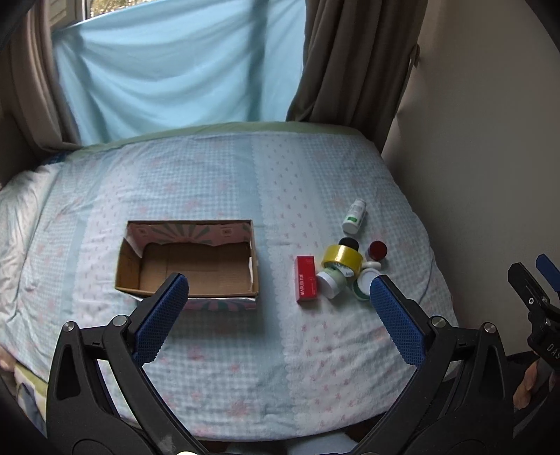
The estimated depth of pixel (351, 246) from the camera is 51.4 cm.
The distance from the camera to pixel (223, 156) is 72.0 cm.
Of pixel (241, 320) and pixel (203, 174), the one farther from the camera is pixel (203, 174).
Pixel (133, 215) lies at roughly 55.4 cm from the camera.
